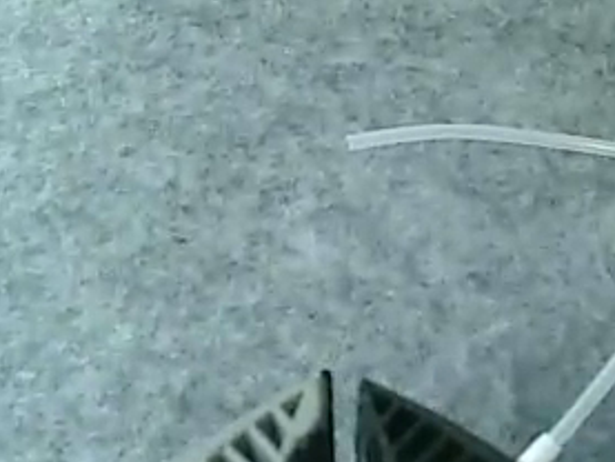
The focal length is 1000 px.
closer to viewer the surface at (x=427, y=236) vs the surface at (x=103, y=78): the surface at (x=427, y=236)
distance the surface at (x=238, y=260) to the surface at (x=234, y=141): 25 millimetres
range to the surface at (x=402, y=49): 196 millimetres
